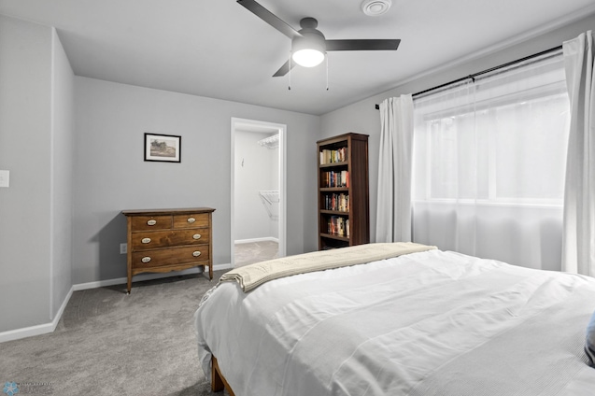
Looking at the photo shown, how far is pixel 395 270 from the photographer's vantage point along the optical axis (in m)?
1.67

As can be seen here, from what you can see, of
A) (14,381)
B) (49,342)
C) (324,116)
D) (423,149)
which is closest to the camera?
(14,381)

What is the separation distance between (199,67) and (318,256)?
2.48 m

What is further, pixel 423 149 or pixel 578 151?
pixel 423 149

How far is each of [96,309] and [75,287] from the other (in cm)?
84

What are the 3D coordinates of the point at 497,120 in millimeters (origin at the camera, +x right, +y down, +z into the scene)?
(1821, -702, 2705)

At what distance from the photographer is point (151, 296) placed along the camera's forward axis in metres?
3.20

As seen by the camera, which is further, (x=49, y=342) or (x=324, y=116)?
(x=324, y=116)

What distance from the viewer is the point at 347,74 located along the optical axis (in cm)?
336

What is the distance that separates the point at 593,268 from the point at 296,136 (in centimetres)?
384

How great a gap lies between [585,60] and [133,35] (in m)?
3.55

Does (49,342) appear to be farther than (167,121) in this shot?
No

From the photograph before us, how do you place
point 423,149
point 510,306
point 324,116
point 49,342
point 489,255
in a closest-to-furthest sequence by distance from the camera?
point 510,306
point 49,342
point 489,255
point 423,149
point 324,116

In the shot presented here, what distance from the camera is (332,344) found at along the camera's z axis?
91cm

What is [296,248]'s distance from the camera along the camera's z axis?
16.4 feet

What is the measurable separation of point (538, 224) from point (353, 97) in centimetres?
267

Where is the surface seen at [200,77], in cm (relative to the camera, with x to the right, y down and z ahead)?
(-113, -139, 344)

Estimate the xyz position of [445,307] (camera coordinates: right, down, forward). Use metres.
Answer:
(0.56, 0.42, 1.13)

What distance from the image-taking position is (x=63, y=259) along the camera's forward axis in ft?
9.30

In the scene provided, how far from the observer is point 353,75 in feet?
11.1

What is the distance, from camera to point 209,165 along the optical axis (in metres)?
4.19

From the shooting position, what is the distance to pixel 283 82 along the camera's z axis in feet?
11.7

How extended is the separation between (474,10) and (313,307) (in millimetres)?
2423
